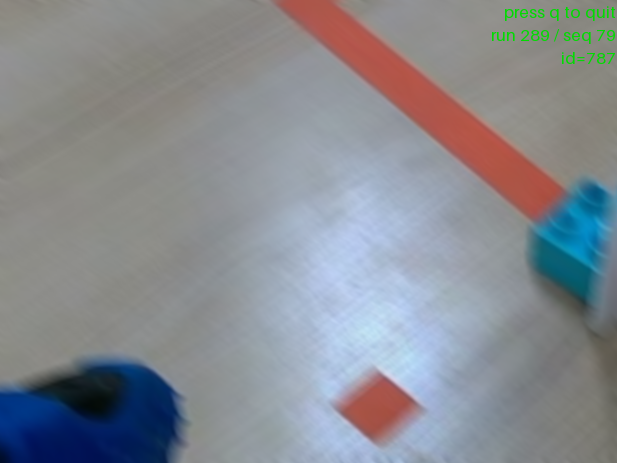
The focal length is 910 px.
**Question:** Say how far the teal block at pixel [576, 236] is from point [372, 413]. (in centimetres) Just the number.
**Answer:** 9.0

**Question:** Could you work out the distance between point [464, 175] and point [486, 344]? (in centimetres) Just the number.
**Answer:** 7.5

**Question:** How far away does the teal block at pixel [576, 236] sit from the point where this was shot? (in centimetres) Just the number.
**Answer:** 29.4

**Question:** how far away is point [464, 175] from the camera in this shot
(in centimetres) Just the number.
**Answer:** 34.3

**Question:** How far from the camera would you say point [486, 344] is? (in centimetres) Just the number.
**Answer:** 29.6

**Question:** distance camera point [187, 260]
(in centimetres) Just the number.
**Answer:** 33.4

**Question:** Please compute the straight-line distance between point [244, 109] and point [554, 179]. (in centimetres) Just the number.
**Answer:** 12.6

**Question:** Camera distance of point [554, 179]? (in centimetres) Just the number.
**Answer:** 33.7

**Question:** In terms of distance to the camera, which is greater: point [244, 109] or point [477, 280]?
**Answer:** point [244, 109]

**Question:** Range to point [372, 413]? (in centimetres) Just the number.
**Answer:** 28.6

